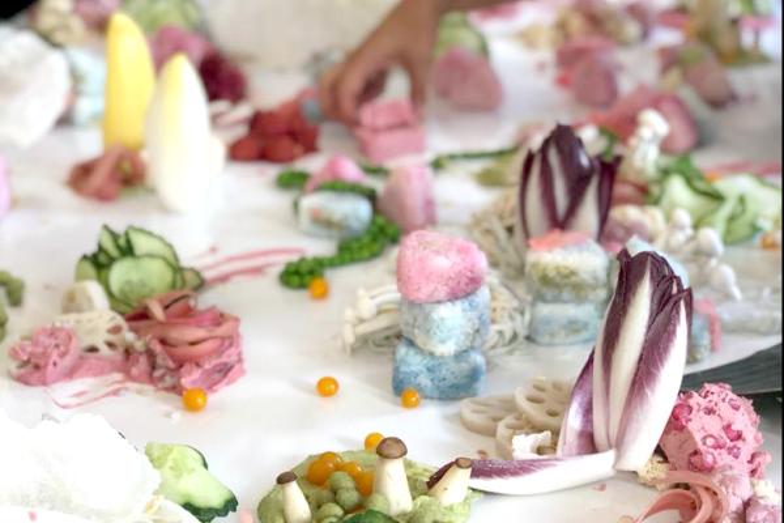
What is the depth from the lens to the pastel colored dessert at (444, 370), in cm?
119.1
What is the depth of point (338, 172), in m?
1.499
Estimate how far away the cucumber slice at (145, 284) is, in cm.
130.3
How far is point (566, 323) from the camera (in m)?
1.257
